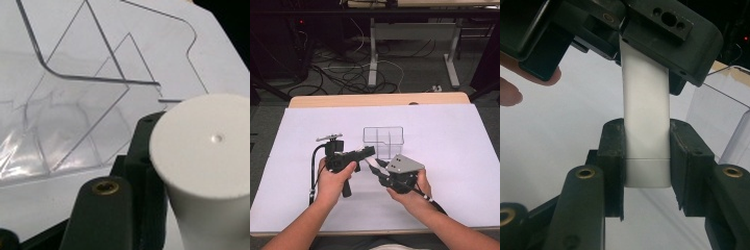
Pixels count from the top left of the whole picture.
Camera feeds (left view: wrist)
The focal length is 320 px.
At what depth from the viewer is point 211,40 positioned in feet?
1.651

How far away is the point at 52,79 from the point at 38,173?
9.9 centimetres

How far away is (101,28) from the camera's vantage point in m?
0.186

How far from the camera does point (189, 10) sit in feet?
1.670

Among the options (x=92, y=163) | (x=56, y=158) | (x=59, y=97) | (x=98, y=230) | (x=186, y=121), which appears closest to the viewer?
(x=98, y=230)

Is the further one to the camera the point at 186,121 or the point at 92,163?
the point at 92,163

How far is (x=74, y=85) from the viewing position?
0.430 feet

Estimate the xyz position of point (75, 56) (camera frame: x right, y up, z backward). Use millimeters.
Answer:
(-29, 42, -203)

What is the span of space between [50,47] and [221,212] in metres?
0.149

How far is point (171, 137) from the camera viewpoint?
0.083m

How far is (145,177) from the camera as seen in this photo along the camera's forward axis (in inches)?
3.25

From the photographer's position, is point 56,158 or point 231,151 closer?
point 231,151

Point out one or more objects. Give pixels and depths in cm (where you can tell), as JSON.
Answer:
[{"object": "white tube", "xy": [217, 142], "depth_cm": 7.9}, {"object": "clear container", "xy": [59, 99]}]

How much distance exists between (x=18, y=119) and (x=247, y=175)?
0.357 ft

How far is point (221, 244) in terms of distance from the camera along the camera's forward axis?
86 millimetres

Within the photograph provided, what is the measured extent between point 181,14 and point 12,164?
0.391 m

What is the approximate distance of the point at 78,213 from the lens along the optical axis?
0.220 ft

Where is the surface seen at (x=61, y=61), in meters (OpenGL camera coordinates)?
(-0.036, 0.037, -0.201)
